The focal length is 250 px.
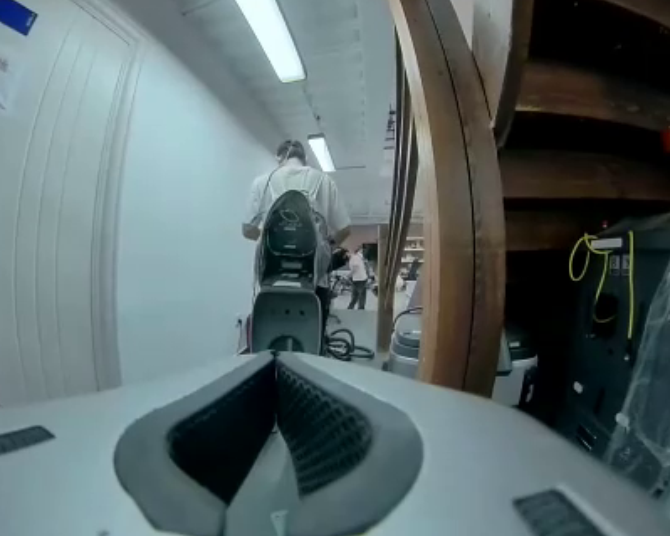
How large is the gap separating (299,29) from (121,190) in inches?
74.60

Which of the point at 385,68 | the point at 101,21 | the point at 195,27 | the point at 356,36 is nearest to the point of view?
the point at 101,21

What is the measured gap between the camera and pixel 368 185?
191.48 inches

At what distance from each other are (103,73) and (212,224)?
1.312 meters

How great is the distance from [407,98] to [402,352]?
1.223 metres

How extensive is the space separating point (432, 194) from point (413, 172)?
783mm

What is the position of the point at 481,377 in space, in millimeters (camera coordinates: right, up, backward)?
(377, -282, -621)

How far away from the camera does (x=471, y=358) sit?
2.041 ft

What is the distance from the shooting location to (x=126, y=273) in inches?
41.25

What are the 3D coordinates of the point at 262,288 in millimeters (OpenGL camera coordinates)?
(-364, -110, -1267)

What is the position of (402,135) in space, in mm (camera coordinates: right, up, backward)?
(426, 764, -1387)

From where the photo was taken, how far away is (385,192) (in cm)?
506.7

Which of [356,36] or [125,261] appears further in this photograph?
[356,36]

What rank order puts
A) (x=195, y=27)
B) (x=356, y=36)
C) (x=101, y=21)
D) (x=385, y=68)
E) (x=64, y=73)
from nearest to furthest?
(x=64, y=73)
(x=101, y=21)
(x=195, y=27)
(x=356, y=36)
(x=385, y=68)

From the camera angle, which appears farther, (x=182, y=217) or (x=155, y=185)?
(x=182, y=217)

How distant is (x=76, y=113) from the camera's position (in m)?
0.603

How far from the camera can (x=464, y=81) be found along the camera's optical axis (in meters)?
0.577

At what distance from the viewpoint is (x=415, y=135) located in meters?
1.130

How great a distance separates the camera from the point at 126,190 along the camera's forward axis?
0.980m

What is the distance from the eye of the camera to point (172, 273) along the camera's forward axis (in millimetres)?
1410

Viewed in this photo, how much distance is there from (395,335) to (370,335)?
2218mm

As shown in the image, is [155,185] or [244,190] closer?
[155,185]

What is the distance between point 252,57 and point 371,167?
123.37 inches
